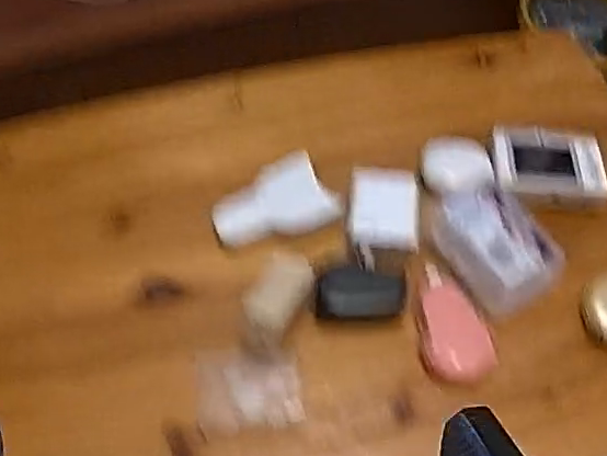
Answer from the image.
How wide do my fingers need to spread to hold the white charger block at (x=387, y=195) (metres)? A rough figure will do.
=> It measures about 0.05 m.
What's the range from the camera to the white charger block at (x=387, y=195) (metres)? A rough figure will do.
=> Its depth is about 0.44 m.
